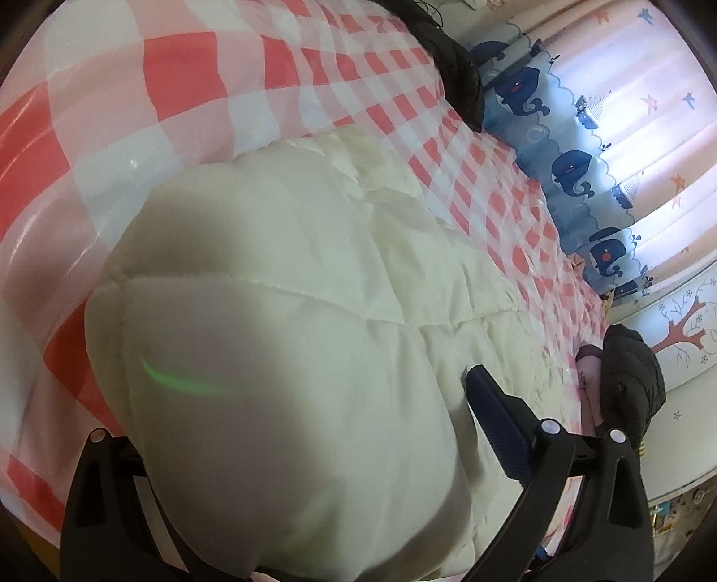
Pixel x=517, y=131 sits 0.791 metres from the camera.
From the lens, pixel x=555, y=110 is about 0.650 metres away.
Between pixel x=517, y=131 and pixel x=341, y=97, the distance is 0.882 metres.
The distance from the camera to pixel x=476, y=126 minus the distance to pixel x=341, y=97 comes out to 0.438 metres.
